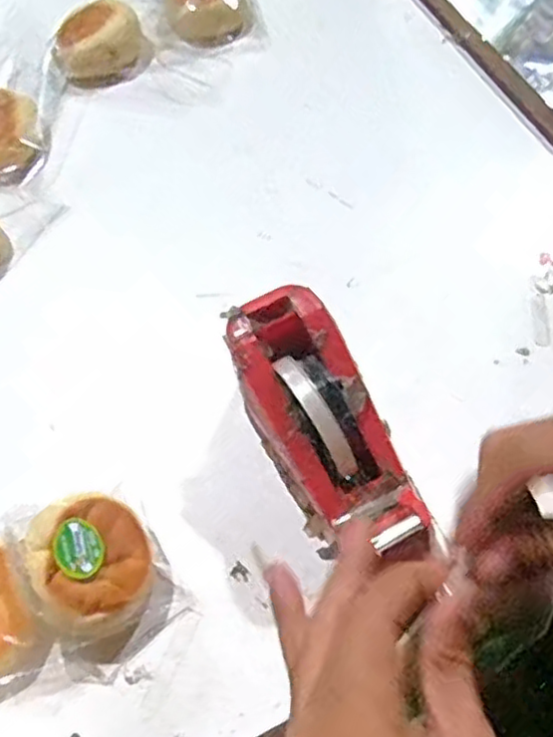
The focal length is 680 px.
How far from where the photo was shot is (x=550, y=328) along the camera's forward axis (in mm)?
536

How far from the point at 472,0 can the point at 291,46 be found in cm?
48.6

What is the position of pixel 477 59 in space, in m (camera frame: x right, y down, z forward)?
(0.196, -0.301, 0.662)

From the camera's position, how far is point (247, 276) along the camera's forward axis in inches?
23.25

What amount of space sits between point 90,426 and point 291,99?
1.231 feet

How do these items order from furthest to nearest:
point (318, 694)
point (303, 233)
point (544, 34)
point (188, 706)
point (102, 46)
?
point (544, 34) → point (102, 46) → point (303, 233) → point (188, 706) → point (318, 694)

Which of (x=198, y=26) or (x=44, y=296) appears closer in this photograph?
(x=44, y=296)

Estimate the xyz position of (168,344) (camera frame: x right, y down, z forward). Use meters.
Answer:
(-0.090, -0.020, 0.578)

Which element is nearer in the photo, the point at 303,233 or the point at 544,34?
the point at 303,233

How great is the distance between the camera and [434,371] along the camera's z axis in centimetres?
54.5

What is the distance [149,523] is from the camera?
1.637 feet

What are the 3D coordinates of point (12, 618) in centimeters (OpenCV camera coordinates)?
(-17.1, 16.3, 44.6)

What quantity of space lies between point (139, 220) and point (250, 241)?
10.4 cm

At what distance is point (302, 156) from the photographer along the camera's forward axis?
639 mm

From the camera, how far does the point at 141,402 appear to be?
557mm

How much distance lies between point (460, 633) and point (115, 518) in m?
0.289

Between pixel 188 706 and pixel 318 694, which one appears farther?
pixel 188 706

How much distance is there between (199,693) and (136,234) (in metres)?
0.385

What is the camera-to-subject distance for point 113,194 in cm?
63.6

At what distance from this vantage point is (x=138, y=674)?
451mm

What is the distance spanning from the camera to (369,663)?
8.15 inches

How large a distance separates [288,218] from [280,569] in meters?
0.393

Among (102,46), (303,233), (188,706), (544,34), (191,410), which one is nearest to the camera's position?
(188,706)
